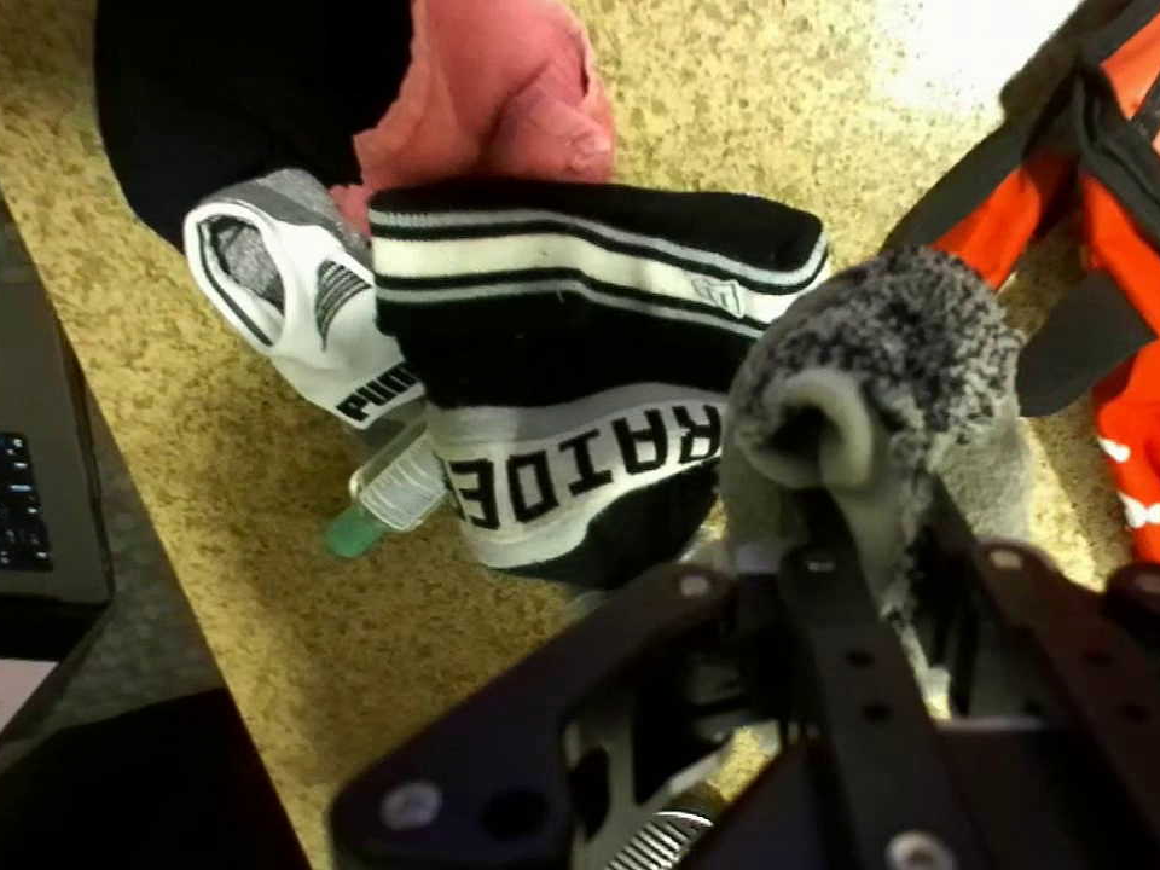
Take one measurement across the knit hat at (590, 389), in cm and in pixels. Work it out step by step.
Real size: about 17.6 cm
Opposite edges: (580, 584), (601, 185)
Size in pixels = sqrt((601 - 580)^2 + (584 - 185)^2) = 400 px
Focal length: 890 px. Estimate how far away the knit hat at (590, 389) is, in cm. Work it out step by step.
Distance from the camera = focal length * real size / size in pixels = 890 * 17.6 / 400 = 39.2 cm
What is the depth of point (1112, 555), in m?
0.457
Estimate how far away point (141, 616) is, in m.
0.740
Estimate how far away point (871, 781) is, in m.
0.077
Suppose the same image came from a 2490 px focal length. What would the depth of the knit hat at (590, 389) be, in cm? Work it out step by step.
Distance from the camera = focal length * real size / size in pixels = 2490 * 17.6 / 400 = 109.6 cm
